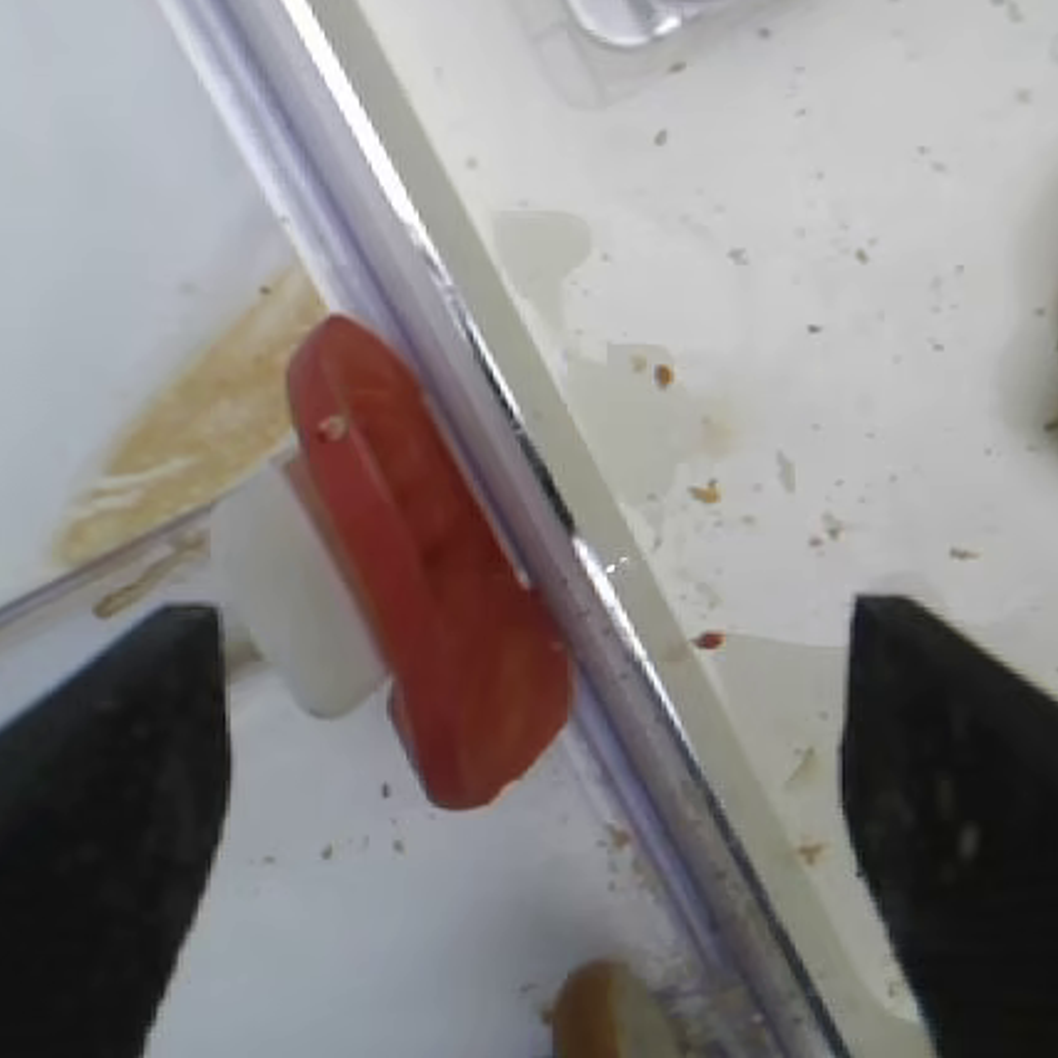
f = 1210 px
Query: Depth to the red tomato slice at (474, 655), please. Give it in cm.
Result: 20.6 centimetres
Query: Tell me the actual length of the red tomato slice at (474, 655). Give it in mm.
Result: 89 millimetres
